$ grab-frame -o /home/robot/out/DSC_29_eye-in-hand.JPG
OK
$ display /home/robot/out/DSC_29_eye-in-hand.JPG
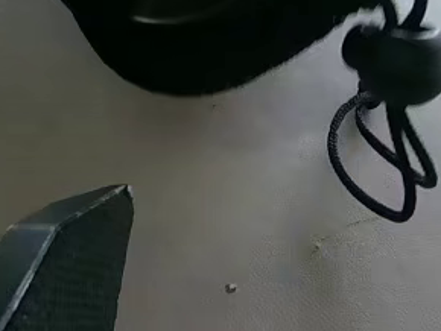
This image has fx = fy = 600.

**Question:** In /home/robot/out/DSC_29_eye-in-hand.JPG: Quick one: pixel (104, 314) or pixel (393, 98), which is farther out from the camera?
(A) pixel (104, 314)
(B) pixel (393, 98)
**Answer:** B

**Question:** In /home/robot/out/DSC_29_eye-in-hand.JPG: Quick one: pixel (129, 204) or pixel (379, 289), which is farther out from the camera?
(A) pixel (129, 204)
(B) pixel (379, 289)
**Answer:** B

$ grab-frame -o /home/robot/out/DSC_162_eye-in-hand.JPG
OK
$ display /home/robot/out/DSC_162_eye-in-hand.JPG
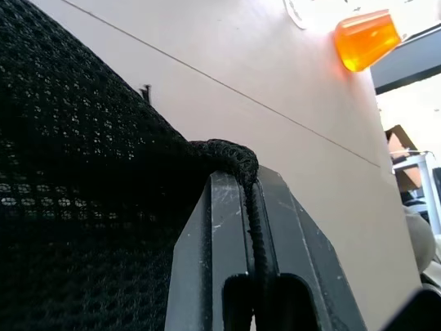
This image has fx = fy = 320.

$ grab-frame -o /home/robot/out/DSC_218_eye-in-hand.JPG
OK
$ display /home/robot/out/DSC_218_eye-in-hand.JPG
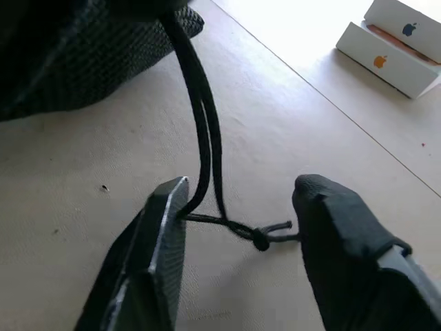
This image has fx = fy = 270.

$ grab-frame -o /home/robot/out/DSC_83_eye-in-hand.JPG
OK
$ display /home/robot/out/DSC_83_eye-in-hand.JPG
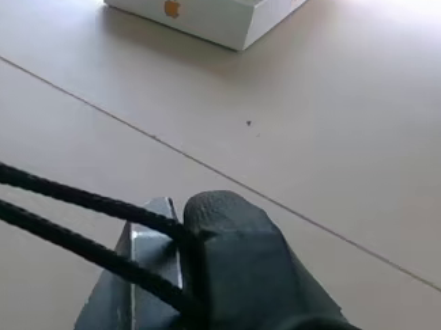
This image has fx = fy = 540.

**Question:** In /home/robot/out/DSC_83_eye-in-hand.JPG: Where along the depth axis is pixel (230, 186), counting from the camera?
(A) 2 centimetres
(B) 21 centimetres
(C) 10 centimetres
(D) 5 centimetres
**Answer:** B

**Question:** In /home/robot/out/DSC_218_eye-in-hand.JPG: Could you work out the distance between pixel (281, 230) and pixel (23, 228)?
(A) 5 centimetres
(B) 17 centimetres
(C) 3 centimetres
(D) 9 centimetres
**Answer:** D

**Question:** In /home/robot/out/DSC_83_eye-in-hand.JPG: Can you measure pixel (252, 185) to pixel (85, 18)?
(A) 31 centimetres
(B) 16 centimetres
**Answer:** B

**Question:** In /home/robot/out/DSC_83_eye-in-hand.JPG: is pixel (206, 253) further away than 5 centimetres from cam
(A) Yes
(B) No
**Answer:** A

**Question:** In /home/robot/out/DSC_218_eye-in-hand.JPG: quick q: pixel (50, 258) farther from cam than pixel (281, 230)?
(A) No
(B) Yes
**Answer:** A

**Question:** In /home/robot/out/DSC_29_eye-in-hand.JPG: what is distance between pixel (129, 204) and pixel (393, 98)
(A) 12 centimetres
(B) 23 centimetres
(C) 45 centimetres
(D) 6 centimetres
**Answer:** D

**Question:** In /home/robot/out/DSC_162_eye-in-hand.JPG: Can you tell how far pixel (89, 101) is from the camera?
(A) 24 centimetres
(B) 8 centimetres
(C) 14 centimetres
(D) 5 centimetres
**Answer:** B

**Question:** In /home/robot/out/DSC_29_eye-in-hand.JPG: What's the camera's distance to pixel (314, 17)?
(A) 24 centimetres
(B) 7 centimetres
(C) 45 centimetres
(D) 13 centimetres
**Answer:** D

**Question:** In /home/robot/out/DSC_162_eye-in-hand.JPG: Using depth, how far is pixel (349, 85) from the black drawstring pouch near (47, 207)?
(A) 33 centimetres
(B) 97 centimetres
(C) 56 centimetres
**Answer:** C

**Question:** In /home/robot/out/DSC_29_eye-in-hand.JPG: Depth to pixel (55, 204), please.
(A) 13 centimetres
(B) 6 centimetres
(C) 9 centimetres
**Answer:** C

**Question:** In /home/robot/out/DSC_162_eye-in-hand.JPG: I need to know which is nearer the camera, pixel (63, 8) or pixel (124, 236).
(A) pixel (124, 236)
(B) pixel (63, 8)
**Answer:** A

